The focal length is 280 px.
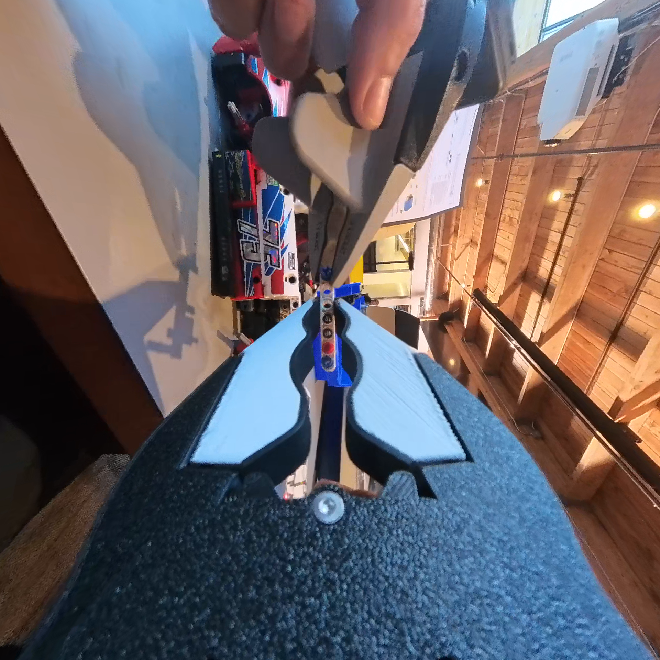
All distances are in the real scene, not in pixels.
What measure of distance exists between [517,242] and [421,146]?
520.8 centimetres

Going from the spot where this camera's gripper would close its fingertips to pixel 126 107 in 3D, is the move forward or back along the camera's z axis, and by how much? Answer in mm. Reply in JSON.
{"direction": "back", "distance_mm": 36}

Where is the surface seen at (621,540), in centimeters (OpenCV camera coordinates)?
(310.4, 224.5, 294.7)

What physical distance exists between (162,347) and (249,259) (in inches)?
3.37

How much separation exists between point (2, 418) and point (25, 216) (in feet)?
0.315

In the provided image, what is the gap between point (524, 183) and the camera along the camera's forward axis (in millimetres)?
4415

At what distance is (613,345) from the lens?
2.950 m

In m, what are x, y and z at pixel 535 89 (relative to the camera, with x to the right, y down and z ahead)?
(2.916, -3.414, 3.937)

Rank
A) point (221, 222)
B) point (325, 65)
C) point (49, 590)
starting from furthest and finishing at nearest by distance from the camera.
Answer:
point (49, 590), point (221, 222), point (325, 65)

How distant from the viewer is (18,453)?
0.436ft

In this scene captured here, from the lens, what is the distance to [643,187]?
2606mm

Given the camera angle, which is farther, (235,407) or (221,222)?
(221,222)

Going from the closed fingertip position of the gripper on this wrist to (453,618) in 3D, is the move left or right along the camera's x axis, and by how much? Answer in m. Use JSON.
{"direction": "right", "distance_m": 0.018}

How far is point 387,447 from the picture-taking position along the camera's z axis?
0.218ft

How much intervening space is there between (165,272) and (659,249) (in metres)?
3.894

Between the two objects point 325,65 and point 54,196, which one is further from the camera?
point 325,65

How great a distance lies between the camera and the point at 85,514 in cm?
76.4

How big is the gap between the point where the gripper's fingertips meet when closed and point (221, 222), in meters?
0.095

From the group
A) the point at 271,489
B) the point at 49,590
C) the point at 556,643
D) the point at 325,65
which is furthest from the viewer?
the point at 49,590

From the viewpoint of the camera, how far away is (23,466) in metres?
0.137

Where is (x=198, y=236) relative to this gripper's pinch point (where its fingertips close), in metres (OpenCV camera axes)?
(-0.079, -0.042, 0.014)

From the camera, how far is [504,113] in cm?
443.1

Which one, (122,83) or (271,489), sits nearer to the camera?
(271,489)

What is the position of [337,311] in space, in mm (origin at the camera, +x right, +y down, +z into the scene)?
(4, -9, 132)

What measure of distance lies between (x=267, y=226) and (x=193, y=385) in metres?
0.114

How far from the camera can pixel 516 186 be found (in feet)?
15.134

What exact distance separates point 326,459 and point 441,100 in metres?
0.584
